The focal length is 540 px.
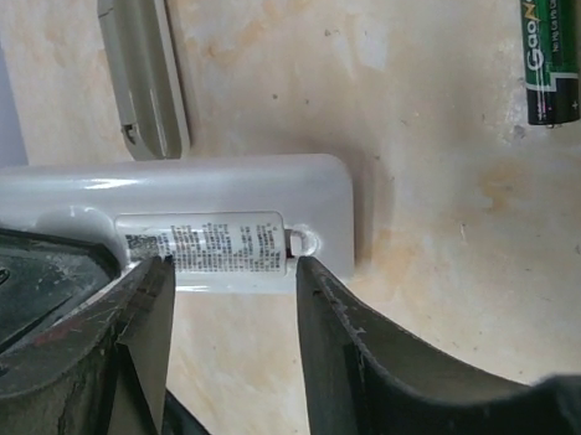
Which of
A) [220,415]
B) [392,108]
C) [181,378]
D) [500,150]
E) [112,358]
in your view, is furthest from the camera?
[181,378]

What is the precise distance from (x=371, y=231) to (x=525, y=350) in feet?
0.190

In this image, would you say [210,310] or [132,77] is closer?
[132,77]

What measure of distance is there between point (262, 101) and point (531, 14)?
0.115 m

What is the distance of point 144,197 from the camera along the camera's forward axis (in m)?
0.171

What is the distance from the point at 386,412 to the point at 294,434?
0.227 metres

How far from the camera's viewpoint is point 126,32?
245 mm

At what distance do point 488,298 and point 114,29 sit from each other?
0.203m

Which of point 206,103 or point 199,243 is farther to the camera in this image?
point 206,103

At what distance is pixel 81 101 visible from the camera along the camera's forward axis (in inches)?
15.28

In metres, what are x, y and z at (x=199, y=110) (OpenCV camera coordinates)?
(-0.044, -0.051, 0.252)

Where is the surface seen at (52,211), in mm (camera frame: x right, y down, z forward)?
(-80, -2, 175)

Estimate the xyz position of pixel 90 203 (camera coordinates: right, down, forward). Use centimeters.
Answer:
(-6.7, -0.5, 17.3)

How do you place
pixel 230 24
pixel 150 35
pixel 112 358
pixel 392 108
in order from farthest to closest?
pixel 150 35
pixel 230 24
pixel 392 108
pixel 112 358

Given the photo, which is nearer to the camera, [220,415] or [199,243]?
[199,243]

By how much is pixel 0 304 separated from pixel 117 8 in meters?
0.145

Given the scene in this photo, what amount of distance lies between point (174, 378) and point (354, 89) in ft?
0.940

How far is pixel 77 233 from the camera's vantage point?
17.7 centimetres

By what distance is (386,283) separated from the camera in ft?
0.606

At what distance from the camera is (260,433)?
0.975 ft

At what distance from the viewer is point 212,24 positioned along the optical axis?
0.730ft

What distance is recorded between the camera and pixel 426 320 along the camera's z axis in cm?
17.5

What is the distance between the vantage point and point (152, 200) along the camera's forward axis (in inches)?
6.74
